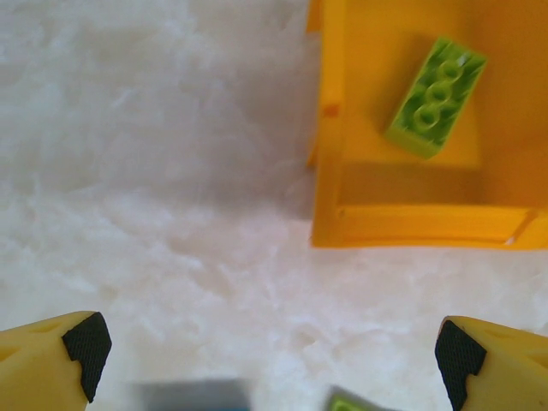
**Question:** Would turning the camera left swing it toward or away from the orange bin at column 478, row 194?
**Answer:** Away from.

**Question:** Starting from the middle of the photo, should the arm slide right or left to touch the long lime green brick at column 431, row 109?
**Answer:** Right.

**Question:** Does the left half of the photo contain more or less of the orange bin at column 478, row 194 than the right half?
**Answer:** Less.

